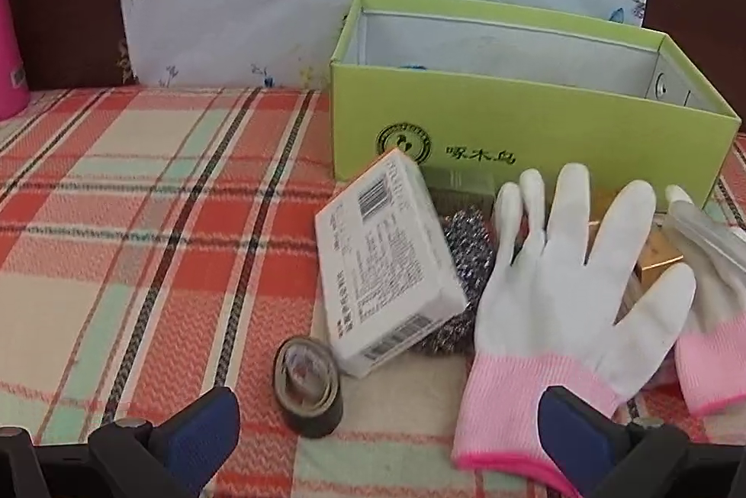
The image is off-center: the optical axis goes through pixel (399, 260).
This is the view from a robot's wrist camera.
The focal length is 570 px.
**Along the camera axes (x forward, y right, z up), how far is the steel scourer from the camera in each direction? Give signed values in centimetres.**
28.4, 4.0, 0.6

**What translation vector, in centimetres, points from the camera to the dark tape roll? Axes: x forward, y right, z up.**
24.4, -3.4, -5.7

